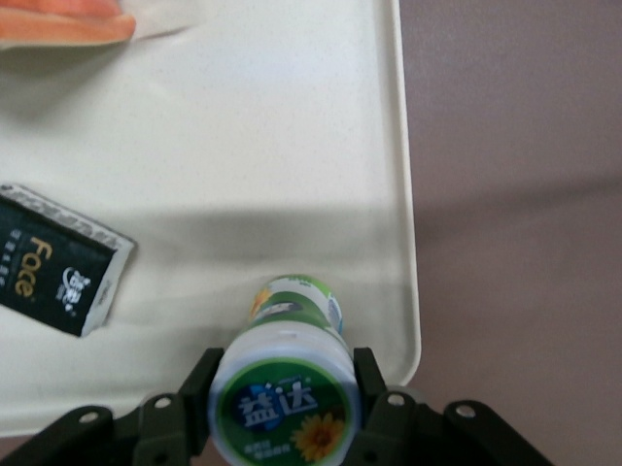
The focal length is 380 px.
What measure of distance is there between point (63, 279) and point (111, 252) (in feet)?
0.085

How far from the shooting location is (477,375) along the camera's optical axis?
22.2 centimetres

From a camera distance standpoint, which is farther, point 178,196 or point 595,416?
point 595,416

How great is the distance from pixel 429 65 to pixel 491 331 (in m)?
0.151

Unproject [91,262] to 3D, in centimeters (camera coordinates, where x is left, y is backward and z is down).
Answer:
(10.9, -18.1, 1.4)

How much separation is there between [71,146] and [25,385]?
0.154m

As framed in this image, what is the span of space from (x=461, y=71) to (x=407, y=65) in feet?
0.087

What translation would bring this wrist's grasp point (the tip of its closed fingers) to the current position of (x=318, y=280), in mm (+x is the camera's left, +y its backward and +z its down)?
(-11, -53, -27)

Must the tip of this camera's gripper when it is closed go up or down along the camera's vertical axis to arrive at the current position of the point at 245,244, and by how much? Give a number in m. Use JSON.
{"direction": "up", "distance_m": 0.048}

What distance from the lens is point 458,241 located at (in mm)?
204

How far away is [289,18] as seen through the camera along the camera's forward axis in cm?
17.9

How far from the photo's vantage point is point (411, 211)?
7.80 inches

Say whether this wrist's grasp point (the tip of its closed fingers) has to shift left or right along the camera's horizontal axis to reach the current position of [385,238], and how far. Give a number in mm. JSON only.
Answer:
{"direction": "right", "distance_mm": 47}

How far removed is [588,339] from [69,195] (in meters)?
0.304

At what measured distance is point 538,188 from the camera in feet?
0.643

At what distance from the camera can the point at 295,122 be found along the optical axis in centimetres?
19.0

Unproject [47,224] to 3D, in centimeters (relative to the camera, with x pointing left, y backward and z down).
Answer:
(12.9, -17.8, -0.4)

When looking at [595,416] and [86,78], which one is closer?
[86,78]

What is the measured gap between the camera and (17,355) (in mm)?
225

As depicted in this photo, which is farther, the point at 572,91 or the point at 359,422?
the point at 572,91

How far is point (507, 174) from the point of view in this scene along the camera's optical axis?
0.195 metres

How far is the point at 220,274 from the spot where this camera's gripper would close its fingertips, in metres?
0.076

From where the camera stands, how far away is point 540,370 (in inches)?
8.69

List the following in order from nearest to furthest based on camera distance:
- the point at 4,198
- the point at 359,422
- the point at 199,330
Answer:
the point at 359,422 → the point at 4,198 → the point at 199,330

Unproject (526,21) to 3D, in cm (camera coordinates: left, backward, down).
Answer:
(-10.1, -17.8, -10.2)

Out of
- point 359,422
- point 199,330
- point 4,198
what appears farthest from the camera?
point 199,330

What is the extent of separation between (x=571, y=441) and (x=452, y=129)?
0.208m
